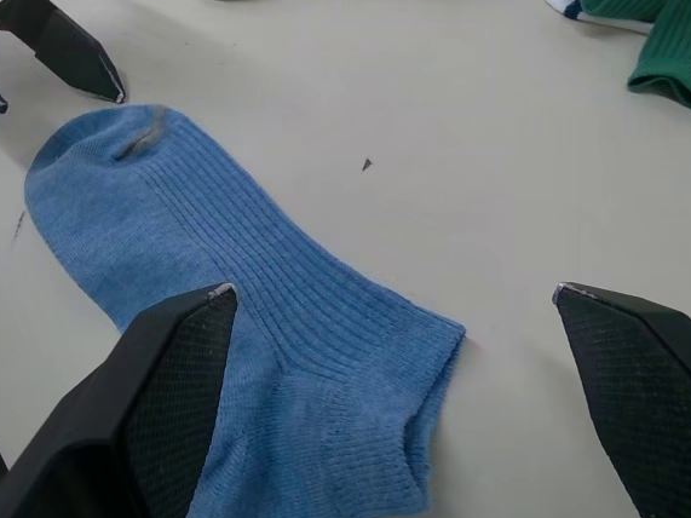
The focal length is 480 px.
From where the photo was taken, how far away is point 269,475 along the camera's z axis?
5.01 inches

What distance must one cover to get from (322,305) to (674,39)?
19.9cm

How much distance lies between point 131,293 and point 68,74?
0.15m

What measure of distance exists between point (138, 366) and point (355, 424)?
0.242ft

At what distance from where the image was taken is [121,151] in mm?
214

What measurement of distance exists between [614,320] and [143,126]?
8.39 inches

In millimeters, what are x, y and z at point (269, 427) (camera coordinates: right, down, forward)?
(-21, 48, 135)

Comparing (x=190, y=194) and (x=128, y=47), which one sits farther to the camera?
(x=128, y=47)

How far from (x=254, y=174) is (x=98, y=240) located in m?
0.07

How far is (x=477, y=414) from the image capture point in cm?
12.8

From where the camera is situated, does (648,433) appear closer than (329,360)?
Yes

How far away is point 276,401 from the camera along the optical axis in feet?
0.46

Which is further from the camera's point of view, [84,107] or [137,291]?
[84,107]

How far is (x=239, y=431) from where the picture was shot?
13.1cm

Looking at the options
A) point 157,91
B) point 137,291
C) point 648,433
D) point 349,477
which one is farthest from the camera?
point 157,91

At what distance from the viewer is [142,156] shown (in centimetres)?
21.1

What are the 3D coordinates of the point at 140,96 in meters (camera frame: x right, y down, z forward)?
(-0.106, -0.084, 0.244)

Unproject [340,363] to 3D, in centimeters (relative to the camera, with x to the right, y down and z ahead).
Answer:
(-0.1, 3.1, 14.1)

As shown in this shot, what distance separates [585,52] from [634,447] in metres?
0.21

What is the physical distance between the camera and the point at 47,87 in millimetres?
261

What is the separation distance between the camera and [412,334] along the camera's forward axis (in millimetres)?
144

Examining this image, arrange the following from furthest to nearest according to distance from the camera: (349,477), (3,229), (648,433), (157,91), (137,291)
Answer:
(157,91) > (3,229) > (137,291) > (349,477) > (648,433)

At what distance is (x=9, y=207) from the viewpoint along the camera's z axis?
211 mm
